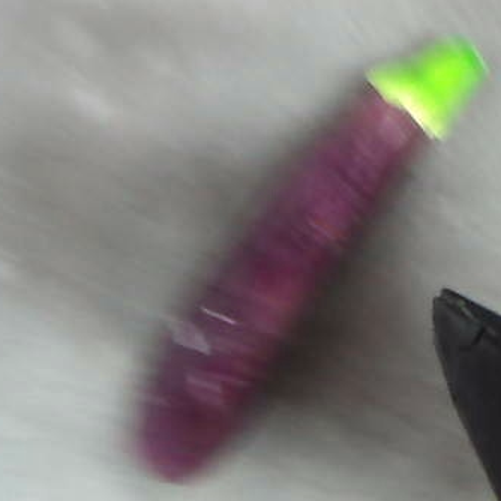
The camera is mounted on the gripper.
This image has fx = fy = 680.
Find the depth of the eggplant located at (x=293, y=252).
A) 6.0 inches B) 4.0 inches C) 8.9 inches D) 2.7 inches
C
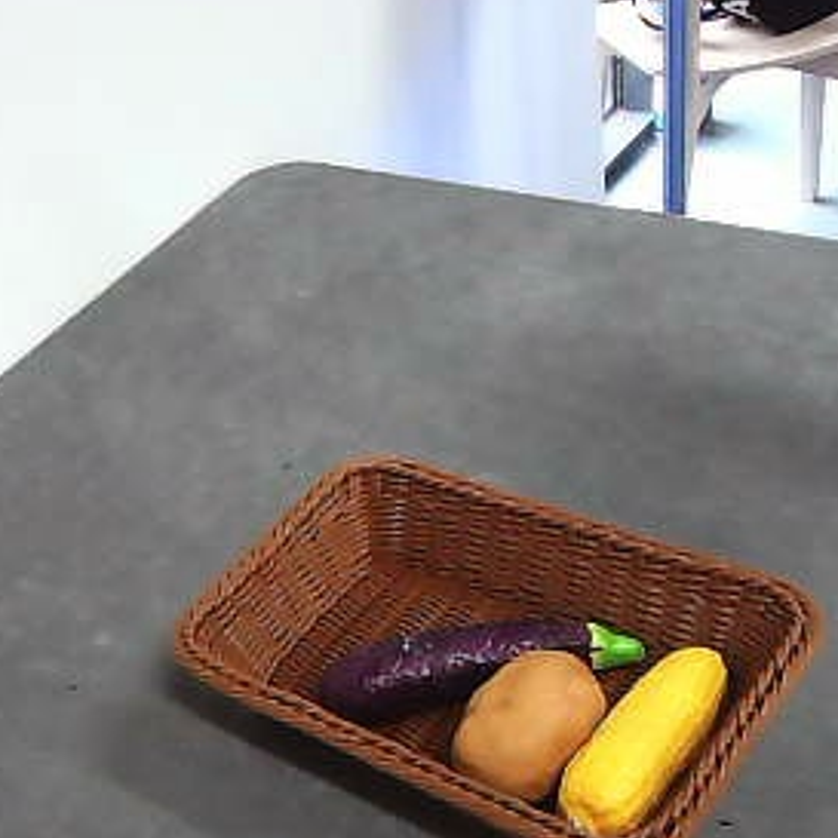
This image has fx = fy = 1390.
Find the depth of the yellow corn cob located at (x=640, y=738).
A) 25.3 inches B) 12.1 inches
A
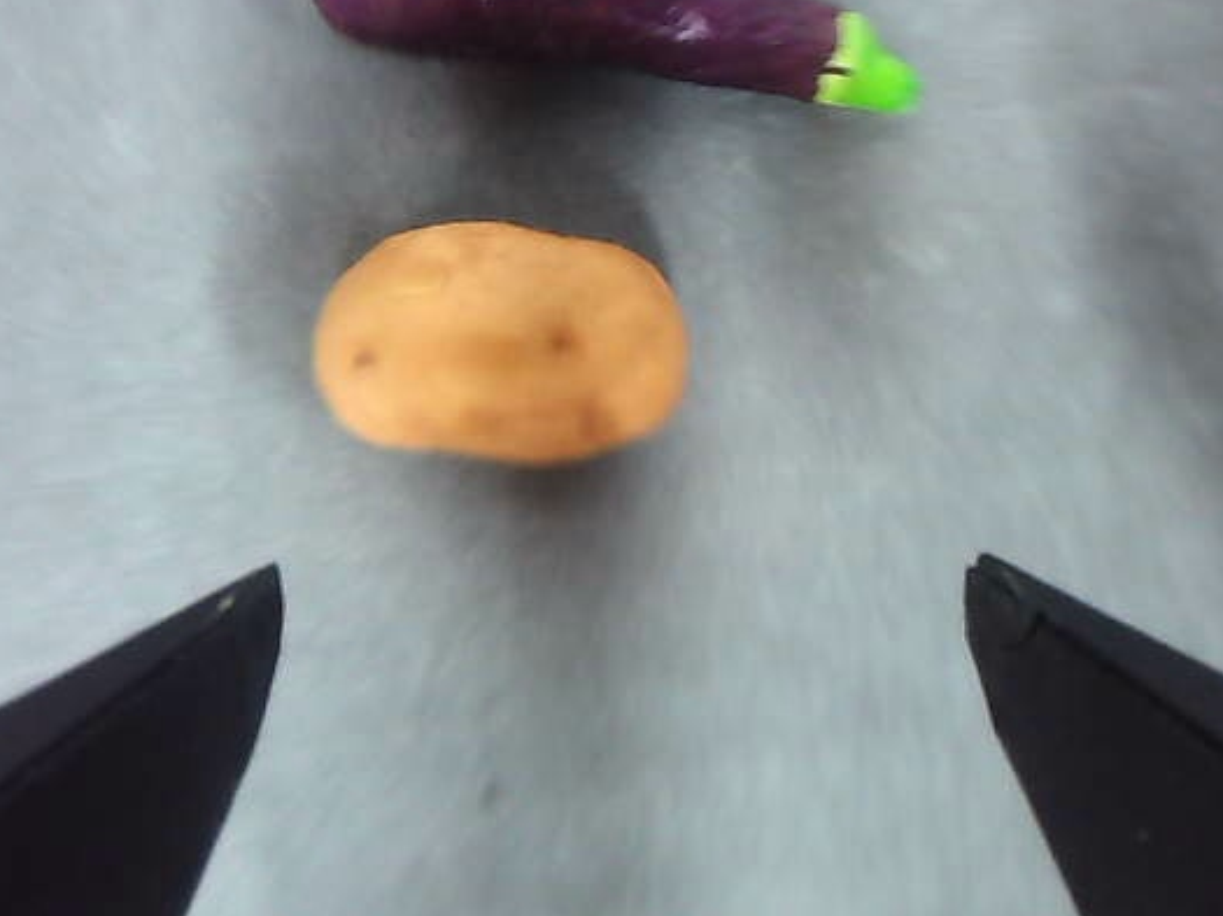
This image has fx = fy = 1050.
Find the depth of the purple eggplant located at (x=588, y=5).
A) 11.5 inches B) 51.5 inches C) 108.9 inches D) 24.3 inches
A
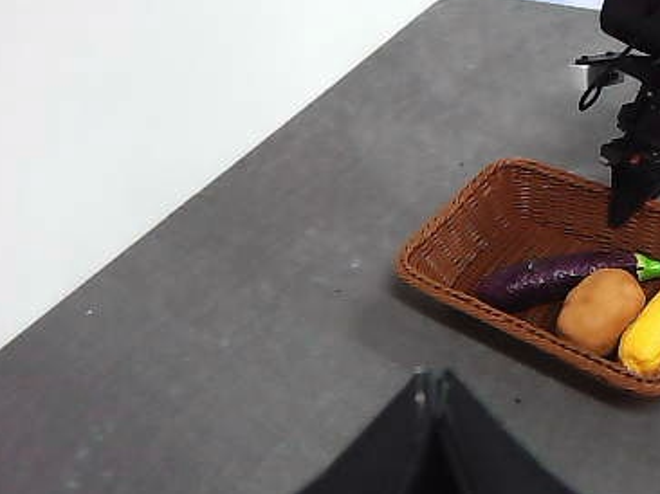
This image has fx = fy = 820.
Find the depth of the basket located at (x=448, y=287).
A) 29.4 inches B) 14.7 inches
A
